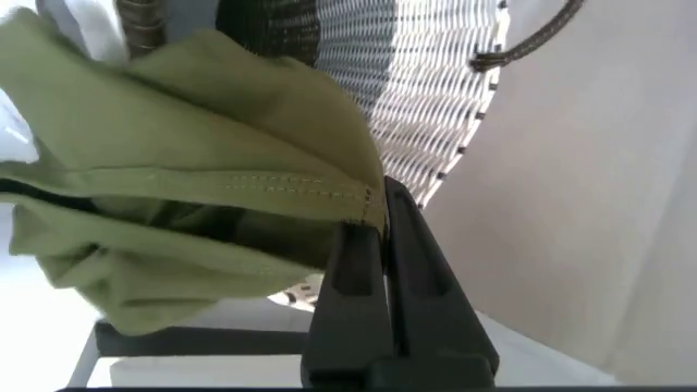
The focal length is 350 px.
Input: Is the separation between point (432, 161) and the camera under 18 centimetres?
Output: nope
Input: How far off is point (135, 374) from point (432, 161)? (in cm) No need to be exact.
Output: 54
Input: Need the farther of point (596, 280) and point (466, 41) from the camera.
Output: point (596, 280)
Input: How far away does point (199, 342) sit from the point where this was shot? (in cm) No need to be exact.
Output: 68
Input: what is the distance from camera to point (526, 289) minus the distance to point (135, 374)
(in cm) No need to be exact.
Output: 17
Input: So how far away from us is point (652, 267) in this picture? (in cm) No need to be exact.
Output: 59
